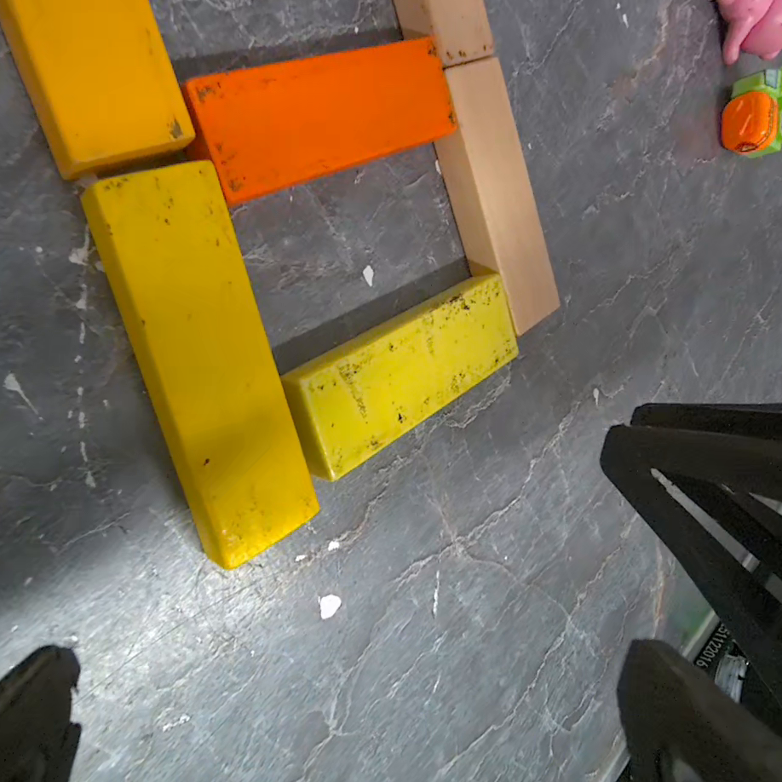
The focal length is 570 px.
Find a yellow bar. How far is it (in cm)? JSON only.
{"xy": [362, 395], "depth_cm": 16.5}
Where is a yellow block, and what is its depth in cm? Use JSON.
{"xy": [158, 214], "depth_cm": 13.0}
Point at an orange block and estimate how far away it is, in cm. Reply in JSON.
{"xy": [294, 122], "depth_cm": 15.2}
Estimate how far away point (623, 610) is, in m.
0.274
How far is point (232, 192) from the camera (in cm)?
14.2
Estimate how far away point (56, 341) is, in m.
0.131
